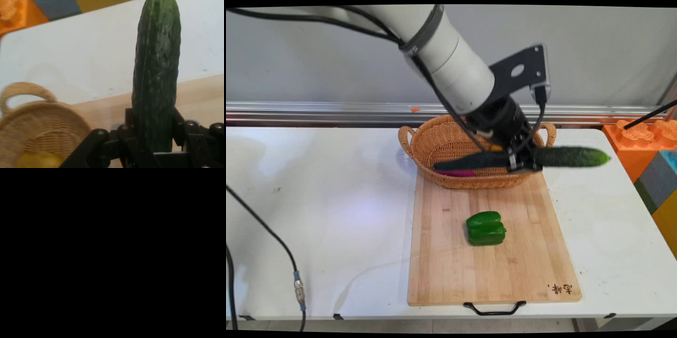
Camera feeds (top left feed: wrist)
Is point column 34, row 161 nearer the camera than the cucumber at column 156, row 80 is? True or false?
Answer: false
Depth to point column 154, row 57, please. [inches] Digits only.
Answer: 5.5
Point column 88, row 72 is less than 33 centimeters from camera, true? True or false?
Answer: false
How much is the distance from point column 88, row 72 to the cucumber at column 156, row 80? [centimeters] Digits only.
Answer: 37.1
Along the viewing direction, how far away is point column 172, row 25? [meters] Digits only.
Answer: 0.139
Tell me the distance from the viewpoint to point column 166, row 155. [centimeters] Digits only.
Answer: 11.1
